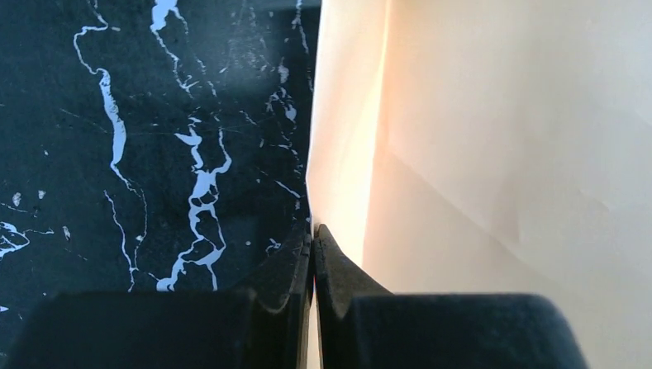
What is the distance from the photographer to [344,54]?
194mm

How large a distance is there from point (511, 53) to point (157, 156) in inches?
8.63

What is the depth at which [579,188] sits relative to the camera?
252 mm

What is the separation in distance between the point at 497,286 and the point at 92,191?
0.898ft

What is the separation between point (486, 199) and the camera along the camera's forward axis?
0.246 meters

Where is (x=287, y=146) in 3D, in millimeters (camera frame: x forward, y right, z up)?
(208, -22, 22)

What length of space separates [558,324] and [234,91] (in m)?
0.187

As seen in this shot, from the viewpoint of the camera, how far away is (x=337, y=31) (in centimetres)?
19.4

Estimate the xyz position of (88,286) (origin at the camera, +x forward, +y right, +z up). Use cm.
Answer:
(20.0, -13.7, -5.9)

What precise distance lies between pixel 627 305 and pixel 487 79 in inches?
6.95

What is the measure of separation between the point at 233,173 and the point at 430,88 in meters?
0.128

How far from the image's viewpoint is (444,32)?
0.689 feet

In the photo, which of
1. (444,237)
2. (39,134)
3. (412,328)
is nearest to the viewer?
(412,328)

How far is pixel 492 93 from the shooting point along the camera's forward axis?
0.747 ft

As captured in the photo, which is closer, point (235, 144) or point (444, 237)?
point (235, 144)

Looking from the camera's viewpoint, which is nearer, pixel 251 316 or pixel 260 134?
pixel 251 316

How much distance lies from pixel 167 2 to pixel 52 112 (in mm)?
80

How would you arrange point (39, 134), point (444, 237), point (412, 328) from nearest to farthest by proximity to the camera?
1. point (412, 328)
2. point (39, 134)
3. point (444, 237)

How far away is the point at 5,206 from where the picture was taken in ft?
0.592

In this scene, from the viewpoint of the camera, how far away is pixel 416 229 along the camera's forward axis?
0.237 meters

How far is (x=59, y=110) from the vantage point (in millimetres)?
176

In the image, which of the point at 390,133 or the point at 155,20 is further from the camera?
the point at 390,133

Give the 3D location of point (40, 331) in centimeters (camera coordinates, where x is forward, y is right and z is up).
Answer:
(3.0, -2.5, -1.3)
